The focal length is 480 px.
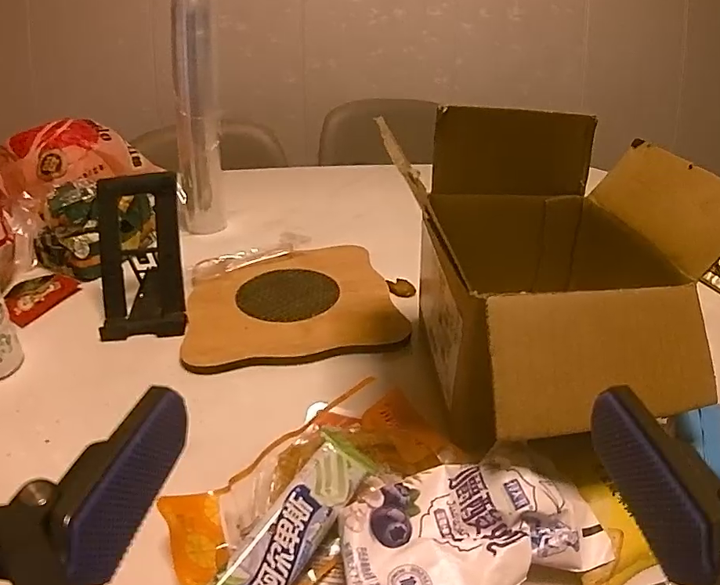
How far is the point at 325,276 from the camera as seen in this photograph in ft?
1.509

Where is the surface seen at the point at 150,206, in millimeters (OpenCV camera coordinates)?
(-249, -97, 521)

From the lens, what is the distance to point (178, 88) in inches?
19.41

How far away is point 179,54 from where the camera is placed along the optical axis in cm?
47.3

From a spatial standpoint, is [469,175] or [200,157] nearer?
[469,175]

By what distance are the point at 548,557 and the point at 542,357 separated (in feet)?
0.317

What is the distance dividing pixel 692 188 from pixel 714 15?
147.2 centimetres

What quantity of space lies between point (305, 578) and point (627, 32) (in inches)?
58.83

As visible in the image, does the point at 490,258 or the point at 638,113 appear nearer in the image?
the point at 490,258

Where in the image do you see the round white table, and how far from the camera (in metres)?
[24,409], 0.293 metres

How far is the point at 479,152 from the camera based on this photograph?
0.337 m

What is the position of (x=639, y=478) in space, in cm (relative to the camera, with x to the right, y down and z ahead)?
(5.6, 4.0, 8.1)

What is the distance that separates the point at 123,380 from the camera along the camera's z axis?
1.096 feet

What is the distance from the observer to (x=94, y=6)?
0.953 metres

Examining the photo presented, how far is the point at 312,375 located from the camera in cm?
34.7

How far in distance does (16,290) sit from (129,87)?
877mm

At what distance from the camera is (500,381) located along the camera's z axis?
0.206 meters
